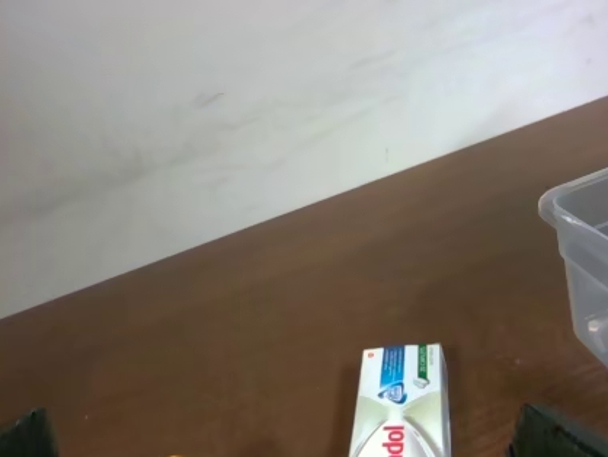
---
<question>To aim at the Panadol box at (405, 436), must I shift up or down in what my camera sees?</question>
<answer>Down</answer>
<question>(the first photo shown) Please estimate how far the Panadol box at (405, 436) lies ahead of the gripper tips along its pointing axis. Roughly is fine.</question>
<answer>115 mm</answer>
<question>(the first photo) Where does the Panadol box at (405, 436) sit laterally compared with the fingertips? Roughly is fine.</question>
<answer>Right: 64 mm</answer>
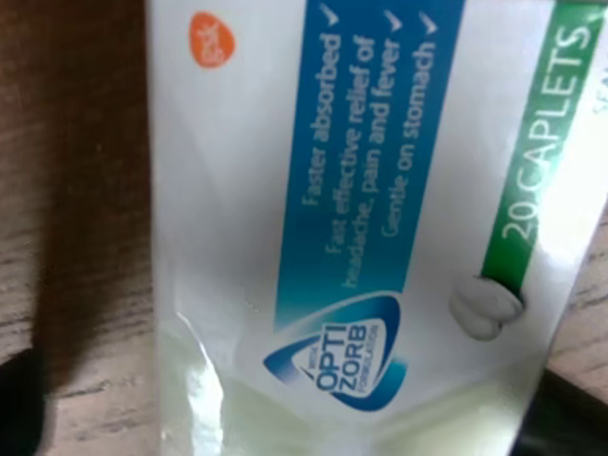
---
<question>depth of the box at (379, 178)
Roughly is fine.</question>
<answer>54 mm</answer>
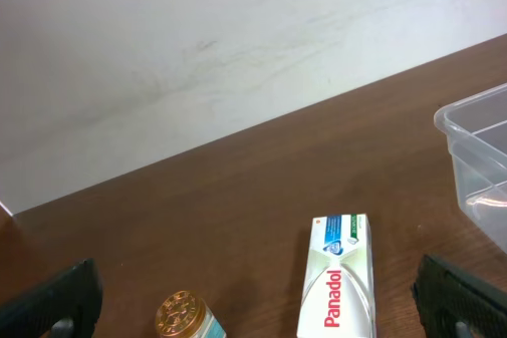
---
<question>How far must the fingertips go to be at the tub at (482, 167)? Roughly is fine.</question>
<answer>206 mm</answer>
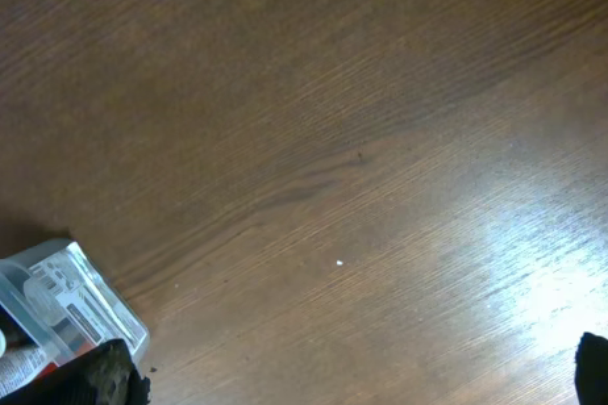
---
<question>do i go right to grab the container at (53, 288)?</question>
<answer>No</answer>
